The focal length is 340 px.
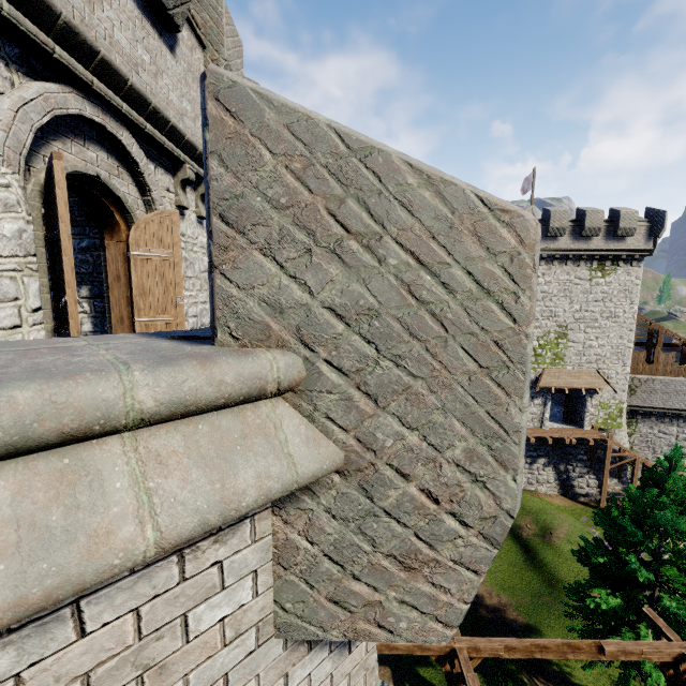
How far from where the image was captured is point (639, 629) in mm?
11867

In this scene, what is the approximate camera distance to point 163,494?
942mm

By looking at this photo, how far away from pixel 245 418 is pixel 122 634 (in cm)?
73

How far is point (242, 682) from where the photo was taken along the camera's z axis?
139 centimetres

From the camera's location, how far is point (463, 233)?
4.05ft

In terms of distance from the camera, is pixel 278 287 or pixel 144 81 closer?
pixel 278 287

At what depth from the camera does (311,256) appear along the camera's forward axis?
1.25 meters

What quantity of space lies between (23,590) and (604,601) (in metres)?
17.3

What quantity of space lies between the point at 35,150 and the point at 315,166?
495 centimetres

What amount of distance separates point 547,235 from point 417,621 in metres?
29.9

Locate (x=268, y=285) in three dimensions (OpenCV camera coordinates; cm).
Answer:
(-28, -21, 127)

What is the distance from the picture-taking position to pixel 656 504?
11.8 meters

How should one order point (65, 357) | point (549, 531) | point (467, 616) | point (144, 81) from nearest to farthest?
point (65, 357) → point (144, 81) → point (467, 616) → point (549, 531)

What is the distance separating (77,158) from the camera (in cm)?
478

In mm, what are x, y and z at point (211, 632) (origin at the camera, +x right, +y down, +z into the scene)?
(-484, 1069, 1265)

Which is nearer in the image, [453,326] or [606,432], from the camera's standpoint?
[453,326]

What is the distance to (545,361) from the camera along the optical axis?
1091 inches

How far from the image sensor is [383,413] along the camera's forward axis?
1330mm

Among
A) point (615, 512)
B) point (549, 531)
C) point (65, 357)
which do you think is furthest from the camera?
point (549, 531)

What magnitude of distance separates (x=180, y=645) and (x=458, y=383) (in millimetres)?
1347

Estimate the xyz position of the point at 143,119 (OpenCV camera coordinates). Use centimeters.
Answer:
(-329, -368, 565)

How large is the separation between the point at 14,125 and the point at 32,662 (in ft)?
16.2

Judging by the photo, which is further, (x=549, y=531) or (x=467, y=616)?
(x=549, y=531)
